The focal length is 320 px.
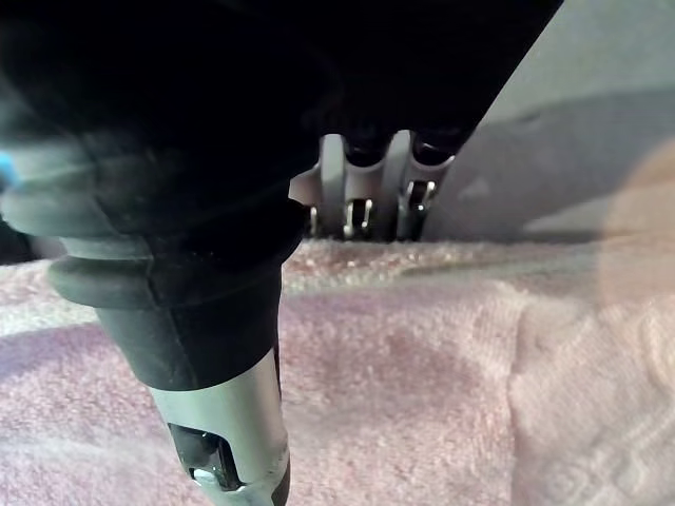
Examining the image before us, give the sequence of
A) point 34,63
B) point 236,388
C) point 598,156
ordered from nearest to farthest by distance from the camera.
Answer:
point 34,63 → point 236,388 → point 598,156

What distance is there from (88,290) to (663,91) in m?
0.21

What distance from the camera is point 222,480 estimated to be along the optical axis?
75mm

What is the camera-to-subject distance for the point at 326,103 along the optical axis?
6.0 centimetres

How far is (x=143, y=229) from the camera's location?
50 mm

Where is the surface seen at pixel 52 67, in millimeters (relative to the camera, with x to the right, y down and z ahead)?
(-30, -21, 34)

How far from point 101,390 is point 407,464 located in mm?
154

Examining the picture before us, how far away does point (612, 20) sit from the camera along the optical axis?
0.387 feet

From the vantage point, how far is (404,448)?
159mm

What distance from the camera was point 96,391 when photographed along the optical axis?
157 mm

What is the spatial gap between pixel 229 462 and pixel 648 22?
8.09 inches

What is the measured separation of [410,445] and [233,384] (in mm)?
128

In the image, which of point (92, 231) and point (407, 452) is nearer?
point (92, 231)

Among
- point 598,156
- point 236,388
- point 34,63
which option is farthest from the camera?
point 598,156

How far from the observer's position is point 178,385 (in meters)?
0.06

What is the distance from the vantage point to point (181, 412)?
0.219 ft

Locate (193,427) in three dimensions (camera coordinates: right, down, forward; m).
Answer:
(-0.029, 0.034, 0.068)

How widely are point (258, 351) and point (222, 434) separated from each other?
0.072ft

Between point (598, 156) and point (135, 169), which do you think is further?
point (598, 156)

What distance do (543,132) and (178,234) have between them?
0.15 meters

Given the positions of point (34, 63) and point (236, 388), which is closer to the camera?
point (34, 63)

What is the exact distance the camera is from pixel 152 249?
5.3cm

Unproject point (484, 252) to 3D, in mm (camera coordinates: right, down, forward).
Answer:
(78, -7, 160)
